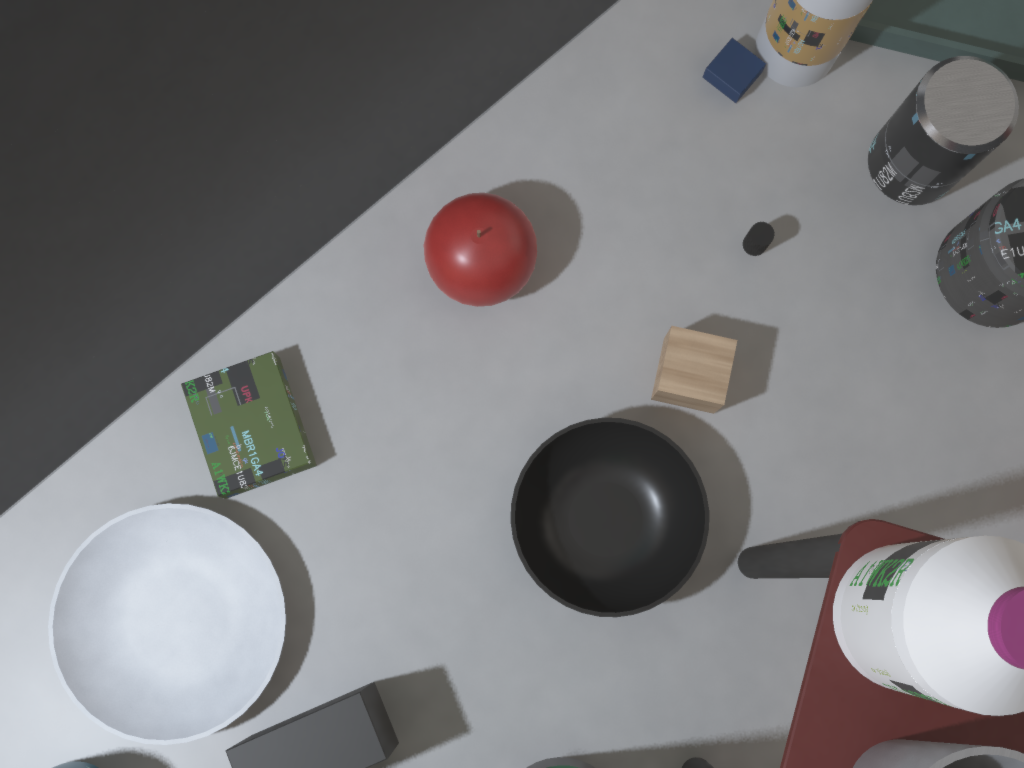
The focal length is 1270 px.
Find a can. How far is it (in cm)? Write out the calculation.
Location: (943, 130)
Endpoints: (907, 96), (975, 165)
Span in the image = sqrt((975 - 907)^2 + (165 - 96)^2) = 97 px
Actual span: about 6.3 cm
Depth = focal length * actual span / span in the image = 1270 * 6.3 / 97 = 82.5 cm
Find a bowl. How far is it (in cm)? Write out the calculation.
Location: (609, 517)
Endpoints: (609, 418), (609, 616)
Span in the image = 616 - 418 = 198 px
Actual span: about 13.3 cm
Depth = focal length * actual span / span in the image = 1270 * 13.3 / 198 = 85.3 cm
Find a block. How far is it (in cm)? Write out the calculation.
Location: (694, 370)
Endpoints: (686, 407), (702, 332)
Span in the image = sqrt((702 - 686)^2 + (407 - 332)^2) = 77 px
Actual span: about 5.4 cm
Depth = focal length * actual span / span in the image = 1270 * 5.4 / 77 = 89.1 cm
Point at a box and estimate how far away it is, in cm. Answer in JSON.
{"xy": [324, 736], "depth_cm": 79.4}
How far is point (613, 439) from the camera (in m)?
0.883
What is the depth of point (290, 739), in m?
0.794
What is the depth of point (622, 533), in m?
0.891
